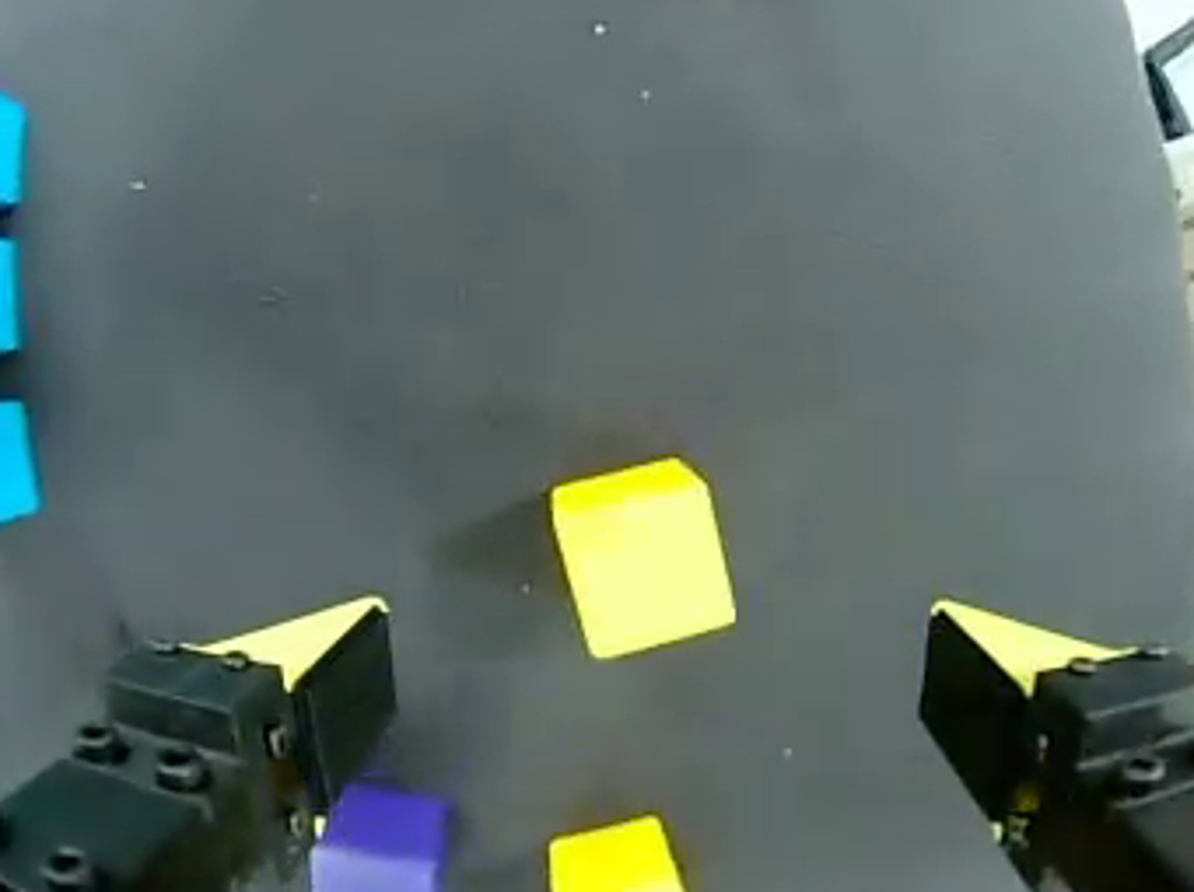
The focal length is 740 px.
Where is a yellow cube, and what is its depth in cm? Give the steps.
Location: (642, 557)
Endpoints: (566, 577), (718, 539)
Size in pixels = sqrt((718 - 566)^2 + (577 - 539)^2) = 157 px
True size: about 3.0 cm
Depth = focal length * true size / size in pixels = 740 * 3.0 / 157 = 14.1 cm
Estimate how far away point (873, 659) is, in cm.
17.6
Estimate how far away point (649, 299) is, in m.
0.17
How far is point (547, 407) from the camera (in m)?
0.17
